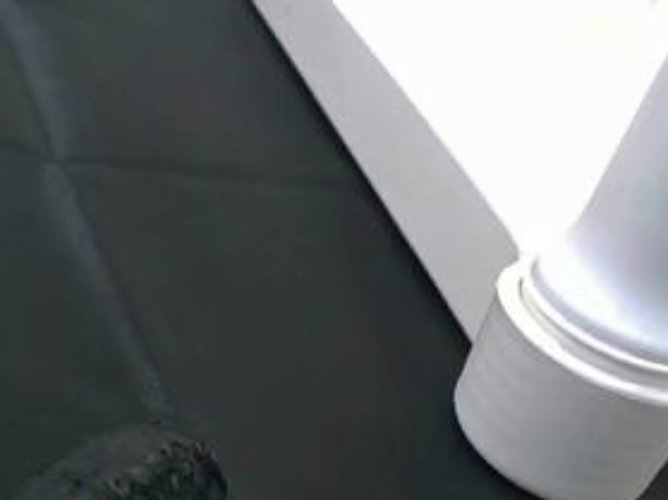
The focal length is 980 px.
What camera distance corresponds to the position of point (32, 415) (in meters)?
0.196

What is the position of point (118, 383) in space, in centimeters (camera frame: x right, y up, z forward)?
(-4.5, -2.9, 21.3)

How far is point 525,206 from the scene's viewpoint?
27.3 centimetres

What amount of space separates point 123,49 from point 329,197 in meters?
0.107

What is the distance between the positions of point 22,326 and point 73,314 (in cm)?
1.3

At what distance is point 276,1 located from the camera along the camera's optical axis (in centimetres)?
44.2

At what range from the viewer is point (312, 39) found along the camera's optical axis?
1.313ft

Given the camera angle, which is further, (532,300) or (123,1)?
(123,1)

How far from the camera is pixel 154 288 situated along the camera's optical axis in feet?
0.817

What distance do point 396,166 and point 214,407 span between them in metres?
0.132

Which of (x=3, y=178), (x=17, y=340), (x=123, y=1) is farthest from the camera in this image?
(x=123, y=1)

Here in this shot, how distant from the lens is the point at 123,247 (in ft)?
0.857

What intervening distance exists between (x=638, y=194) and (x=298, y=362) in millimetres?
91

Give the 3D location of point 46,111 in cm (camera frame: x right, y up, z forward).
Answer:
(-8.5, 4.1, 31.4)

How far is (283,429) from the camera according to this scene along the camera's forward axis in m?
0.217

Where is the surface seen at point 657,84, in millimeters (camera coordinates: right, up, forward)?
(68, 35, 204)

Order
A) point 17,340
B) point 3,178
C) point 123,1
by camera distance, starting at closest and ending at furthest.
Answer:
1. point 17,340
2. point 3,178
3. point 123,1

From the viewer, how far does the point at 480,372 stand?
0.741ft

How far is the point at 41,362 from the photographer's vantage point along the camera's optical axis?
211mm

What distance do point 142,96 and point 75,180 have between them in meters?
0.073

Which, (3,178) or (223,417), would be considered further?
(3,178)

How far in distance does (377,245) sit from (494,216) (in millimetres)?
55

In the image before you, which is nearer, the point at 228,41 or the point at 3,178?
the point at 3,178
